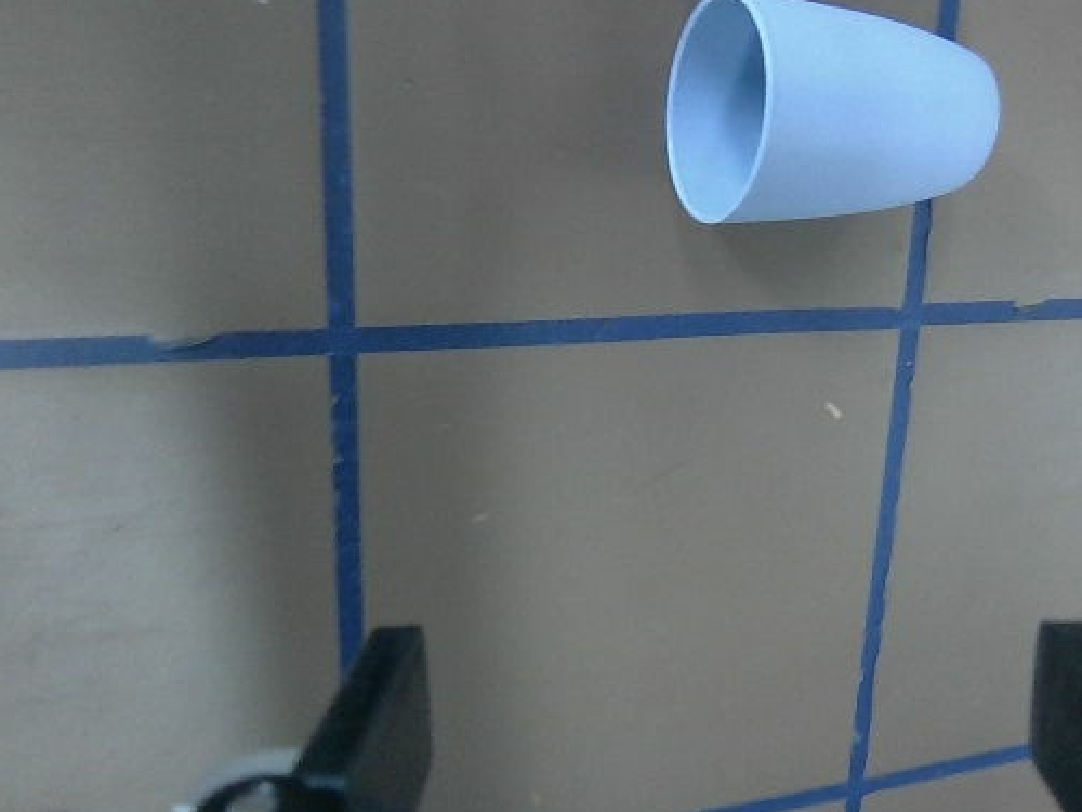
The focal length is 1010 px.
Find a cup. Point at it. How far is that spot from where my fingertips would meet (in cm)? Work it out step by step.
Where the fingertips would meet: pixel (729, 649), depth ~ 15.9 cm
Cup: pixel (808, 109), depth ~ 32.4 cm
Forward = object depth - fingertip depth = 32.4 - 15.9 = 16.5 cm
Right of the fingertips ~ 3.7 cm
Down from the fingertips ~ -13.3 cm
Total distance = sqrt(forward**2 + right**2 + down**2) = sqrt(16.5**2 + 3.7**2 + (-13.3)**2) = 21.5 cm
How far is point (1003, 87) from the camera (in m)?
0.428
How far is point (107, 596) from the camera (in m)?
0.365
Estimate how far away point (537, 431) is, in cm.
40.3
